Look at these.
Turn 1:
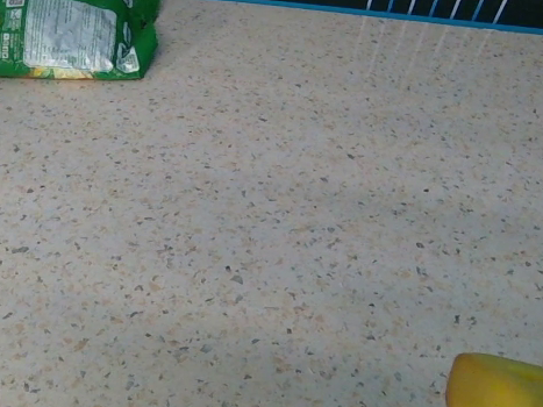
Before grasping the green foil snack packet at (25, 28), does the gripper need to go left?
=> Yes.
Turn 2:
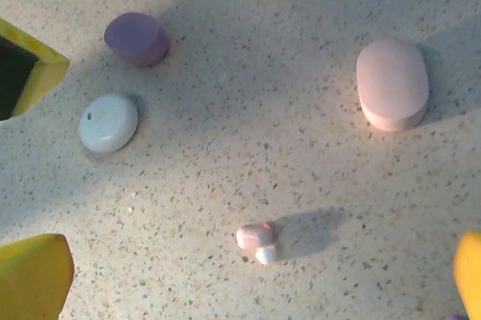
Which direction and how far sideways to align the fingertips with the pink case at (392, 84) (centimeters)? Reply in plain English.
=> Around 7.9 cm right.
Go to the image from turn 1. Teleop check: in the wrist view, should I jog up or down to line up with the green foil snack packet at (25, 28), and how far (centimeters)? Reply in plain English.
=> Shift 4.8 cm up to line up.
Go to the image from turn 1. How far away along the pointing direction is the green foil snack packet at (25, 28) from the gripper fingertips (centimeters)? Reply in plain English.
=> The green foil snack packet at (25, 28) is 24.8 cm ahead.
